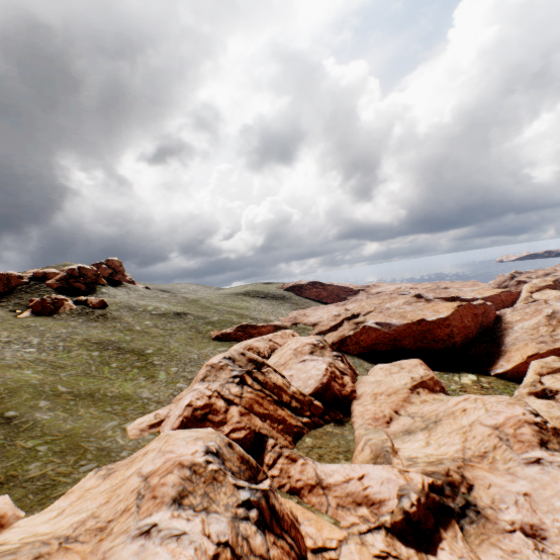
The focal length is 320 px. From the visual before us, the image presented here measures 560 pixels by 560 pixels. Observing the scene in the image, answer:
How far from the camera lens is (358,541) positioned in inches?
793

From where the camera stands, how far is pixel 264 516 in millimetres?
16696

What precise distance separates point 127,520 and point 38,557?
3.96 meters

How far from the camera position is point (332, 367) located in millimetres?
42006

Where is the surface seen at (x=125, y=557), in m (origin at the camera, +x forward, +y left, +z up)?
(13.51, 6.84, -12.33)

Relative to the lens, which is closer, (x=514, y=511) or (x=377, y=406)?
(x=514, y=511)

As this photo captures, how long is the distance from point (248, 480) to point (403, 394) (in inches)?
1014

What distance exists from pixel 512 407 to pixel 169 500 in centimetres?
3012

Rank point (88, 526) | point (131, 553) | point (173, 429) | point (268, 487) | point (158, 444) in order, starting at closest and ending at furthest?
point (131, 553) < point (88, 526) < point (268, 487) < point (158, 444) < point (173, 429)

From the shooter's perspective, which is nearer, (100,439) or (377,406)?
(100,439)

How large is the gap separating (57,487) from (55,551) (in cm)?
821

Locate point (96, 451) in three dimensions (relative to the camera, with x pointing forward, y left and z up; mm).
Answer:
(25338, 15079, -14150)

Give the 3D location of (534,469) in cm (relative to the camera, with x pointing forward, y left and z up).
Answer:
(2398, -1871, -1413)

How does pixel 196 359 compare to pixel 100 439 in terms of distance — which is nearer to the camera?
pixel 100 439

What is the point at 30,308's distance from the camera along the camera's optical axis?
5716 centimetres

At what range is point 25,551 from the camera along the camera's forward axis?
47.2 ft

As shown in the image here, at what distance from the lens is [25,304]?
59.2 m

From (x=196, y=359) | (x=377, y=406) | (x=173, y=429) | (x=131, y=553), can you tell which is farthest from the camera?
(x=196, y=359)

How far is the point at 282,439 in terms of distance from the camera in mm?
29465

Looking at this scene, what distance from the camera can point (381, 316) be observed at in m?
64.3

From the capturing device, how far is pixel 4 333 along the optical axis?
4622cm

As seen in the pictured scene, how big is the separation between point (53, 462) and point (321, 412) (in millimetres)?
24887

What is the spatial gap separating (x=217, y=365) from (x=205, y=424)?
7.63m
